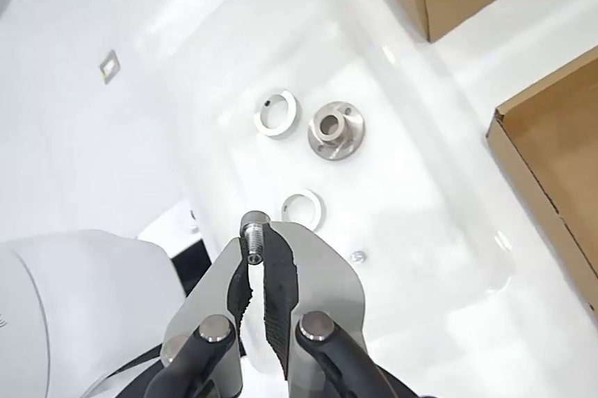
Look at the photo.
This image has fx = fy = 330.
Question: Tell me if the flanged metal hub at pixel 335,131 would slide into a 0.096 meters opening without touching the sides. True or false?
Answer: true

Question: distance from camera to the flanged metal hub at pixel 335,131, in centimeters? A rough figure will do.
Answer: 30 centimeters

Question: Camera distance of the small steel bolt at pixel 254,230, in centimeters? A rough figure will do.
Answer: 13 centimeters

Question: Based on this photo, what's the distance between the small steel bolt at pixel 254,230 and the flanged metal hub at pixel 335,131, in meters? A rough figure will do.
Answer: 0.21 meters

